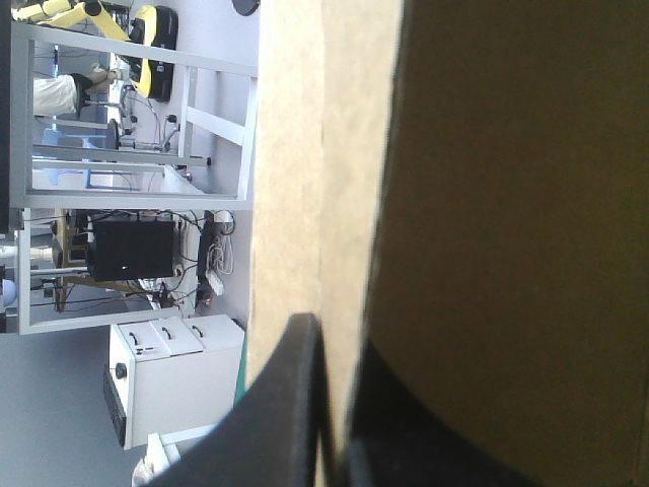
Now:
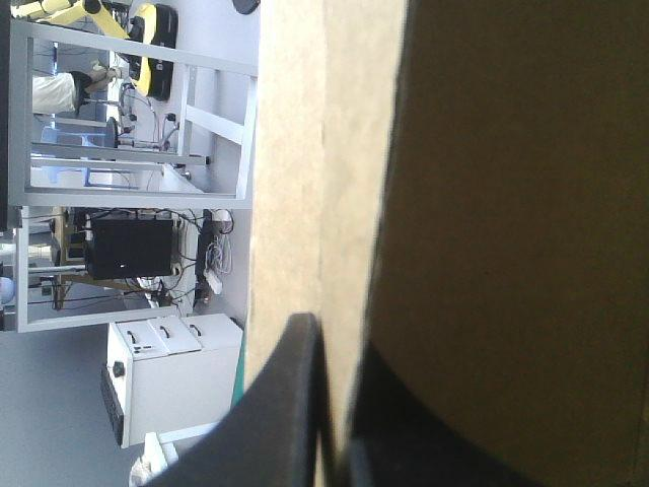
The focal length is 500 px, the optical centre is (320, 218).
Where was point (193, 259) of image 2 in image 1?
[194, 260]
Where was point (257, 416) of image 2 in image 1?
on the gripper
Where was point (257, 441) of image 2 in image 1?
on the gripper
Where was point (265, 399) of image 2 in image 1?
on the gripper
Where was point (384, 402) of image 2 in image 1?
on the gripper
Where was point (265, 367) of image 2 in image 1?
on the gripper
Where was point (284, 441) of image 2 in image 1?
on the gripper
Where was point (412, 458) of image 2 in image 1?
on the gripper
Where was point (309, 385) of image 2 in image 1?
on the gripper
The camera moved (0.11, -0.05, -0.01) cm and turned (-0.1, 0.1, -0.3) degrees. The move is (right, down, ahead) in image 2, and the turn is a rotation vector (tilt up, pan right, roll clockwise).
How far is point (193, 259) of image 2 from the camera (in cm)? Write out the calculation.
Same point in image 1: (194, 260)
Lens distortion: small
Without the rotation = (194, 260) rotated by (0.1, -0.1, 0.3) degrees = (193, 258)
Shift in y = 258 - 259 = -1 px, too small to triangulate
Depth: about 254.1 cm
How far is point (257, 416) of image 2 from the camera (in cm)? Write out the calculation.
Same point in image 1: it moves with the camera, so can't triangulate
Depth: about 7.6 cm
